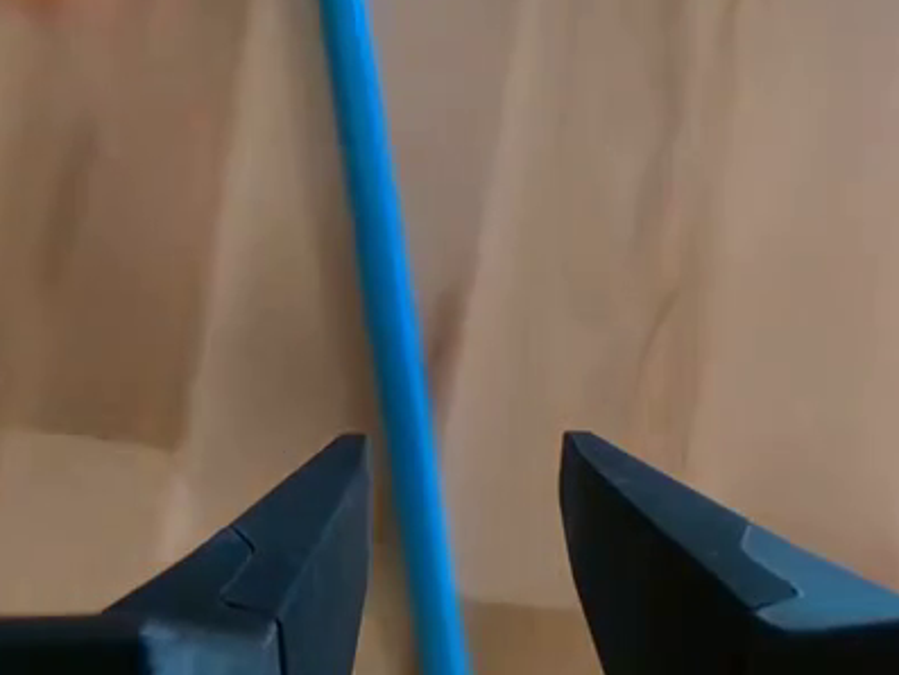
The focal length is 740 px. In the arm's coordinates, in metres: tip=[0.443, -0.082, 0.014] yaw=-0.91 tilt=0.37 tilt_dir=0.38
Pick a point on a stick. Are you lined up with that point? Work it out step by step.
Stick: pixel (390, 359)
Going straight down, the gripper lands at: (457, 445)
Gap right in the picture ~ -0.012 m
Gap up in the picture ~ 0.016 m
Picture right, in the arm's axes = (cos(yaw), sin(yaw)) = (cos(-0.91), sin(-0.91)) = (0.614, -0.790)
Picture up, in the arm's axes = (-sin(yaw), cos(yaw)) = (0.790, 0.614)
Move = gap right * picture right + gap up * picture up = -0.012 * (0.614, -0.790) + 0.016 * (0.790, 0.614) = (0.005, 0.019) m
Target = tip + move = (0.443, -0.082) + (0.005, 0.019) = (0.448, -0.063) m
Distance to move = sqrt(0.005**2 + 0.019**2) = 0.01965 m
Lined up (within 0.02 m)? 0.01965 < 0.02, so yes
